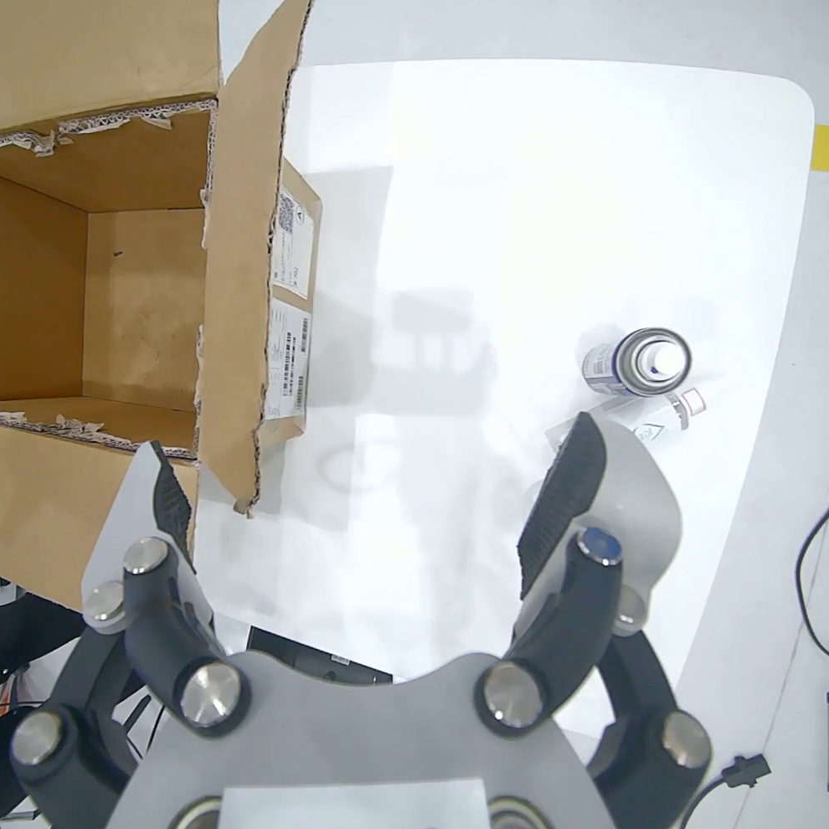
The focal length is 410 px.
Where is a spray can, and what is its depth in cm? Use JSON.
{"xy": [646, 363], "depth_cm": 24.4}
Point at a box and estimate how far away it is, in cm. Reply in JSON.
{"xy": [77, 61], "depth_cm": 26.5}
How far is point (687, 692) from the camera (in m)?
0.804
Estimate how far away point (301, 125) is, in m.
0.398
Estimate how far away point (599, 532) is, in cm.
7.5
